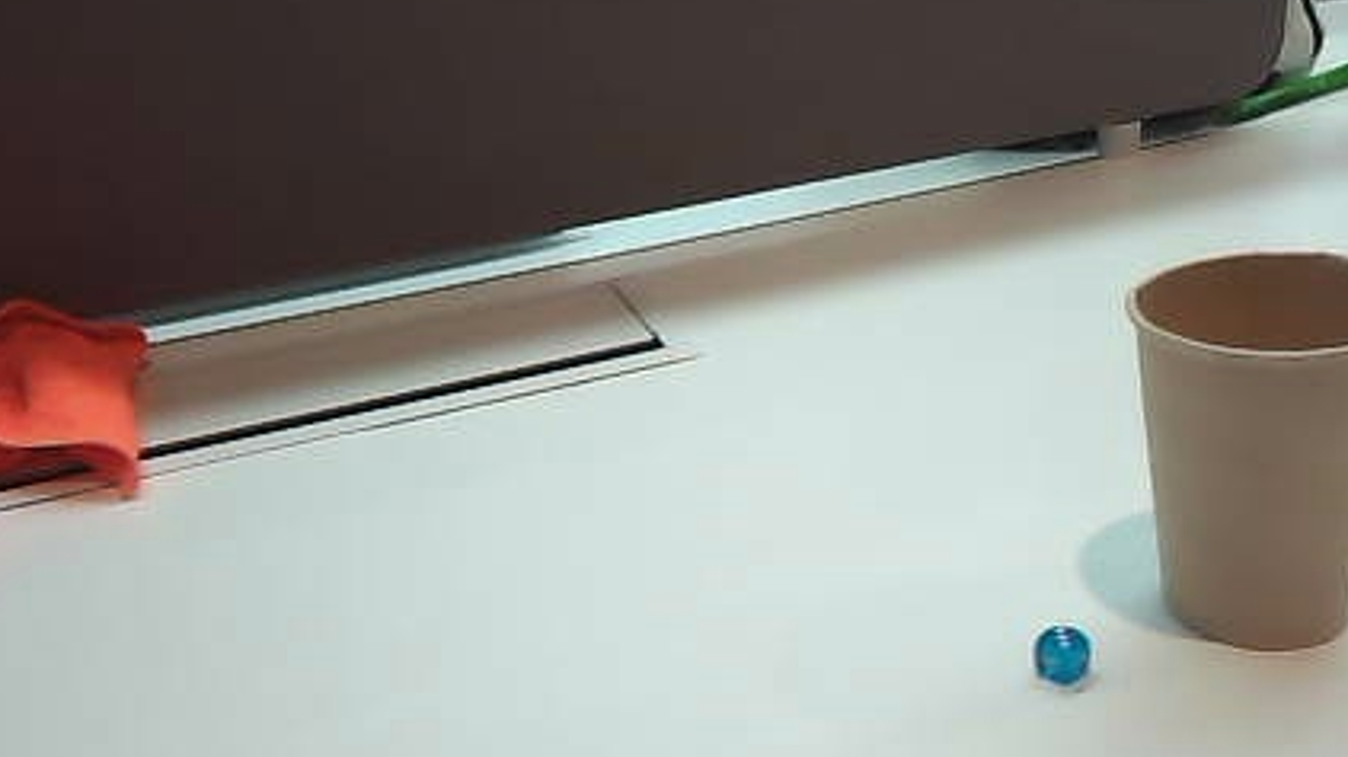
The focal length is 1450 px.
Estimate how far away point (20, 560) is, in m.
0.51
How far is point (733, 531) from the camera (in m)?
0.48
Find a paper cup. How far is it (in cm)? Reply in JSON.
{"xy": [1269, 356], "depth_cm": 34.8}
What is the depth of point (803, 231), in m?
0.76
